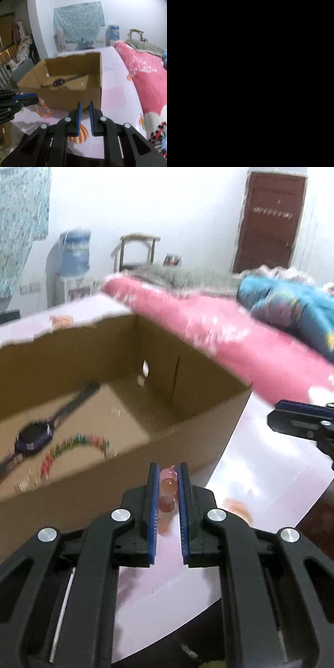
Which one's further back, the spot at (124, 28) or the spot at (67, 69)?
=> The spot at (124, 28)
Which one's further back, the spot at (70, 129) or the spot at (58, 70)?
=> The spot at (58, 70)
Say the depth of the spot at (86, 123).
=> 20.8 cm
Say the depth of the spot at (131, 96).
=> 22.9 cm
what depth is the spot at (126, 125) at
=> 6.3 cm
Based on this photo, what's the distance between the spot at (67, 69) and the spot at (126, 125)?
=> 37.3 cm
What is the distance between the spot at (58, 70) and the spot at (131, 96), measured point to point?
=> 36.6 cm
